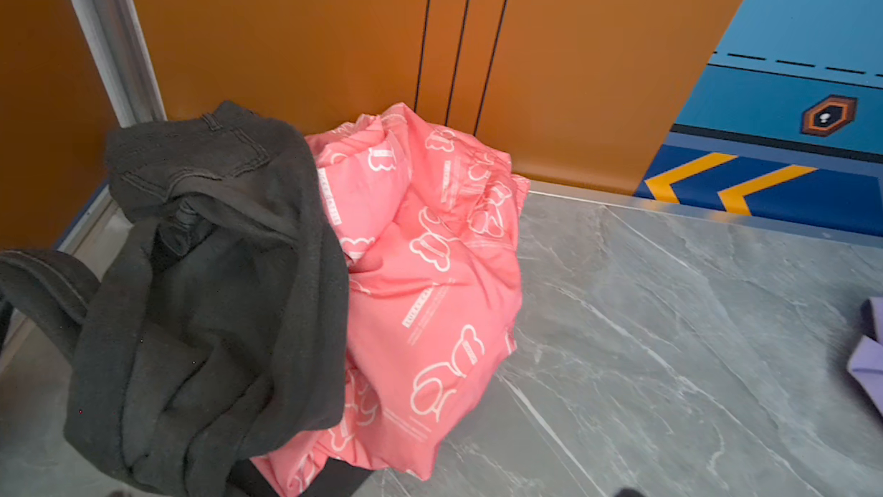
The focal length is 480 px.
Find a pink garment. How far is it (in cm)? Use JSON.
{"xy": [415, 274], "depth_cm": 34.2}
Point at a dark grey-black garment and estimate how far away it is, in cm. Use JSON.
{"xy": [204, 339], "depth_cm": 31.4}
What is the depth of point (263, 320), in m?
0.34
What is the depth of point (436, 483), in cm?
34.9
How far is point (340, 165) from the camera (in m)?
0.33
